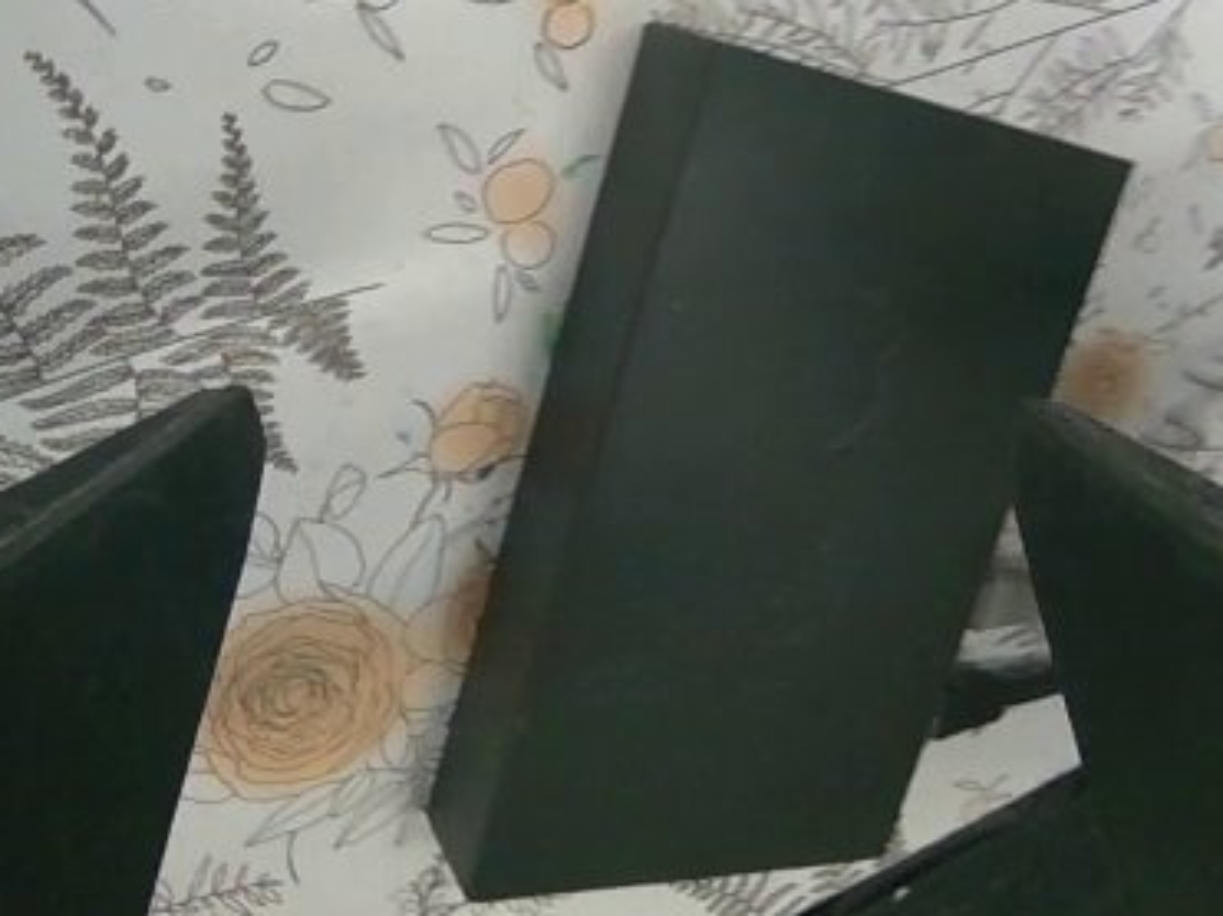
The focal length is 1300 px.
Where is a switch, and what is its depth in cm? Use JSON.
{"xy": [769, 495], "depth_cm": 23.4}
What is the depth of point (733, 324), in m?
0.219
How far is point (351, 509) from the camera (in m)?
0.224
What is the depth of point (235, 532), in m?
0.144
